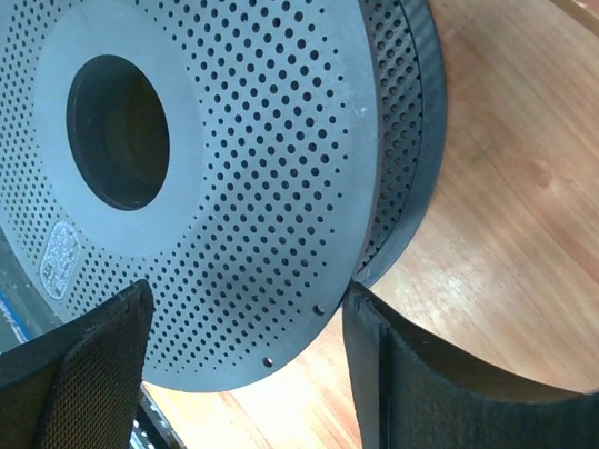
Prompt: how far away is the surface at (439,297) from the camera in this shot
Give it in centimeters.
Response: Depth: 19.2 cm.

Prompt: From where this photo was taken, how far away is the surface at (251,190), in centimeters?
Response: That's 13.6 cm.

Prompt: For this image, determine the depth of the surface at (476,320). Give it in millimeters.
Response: Around 187 mm.

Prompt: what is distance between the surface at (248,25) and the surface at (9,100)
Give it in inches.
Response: approx 4.8 in

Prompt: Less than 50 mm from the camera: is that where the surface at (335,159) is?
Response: nope

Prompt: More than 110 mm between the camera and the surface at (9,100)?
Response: yep

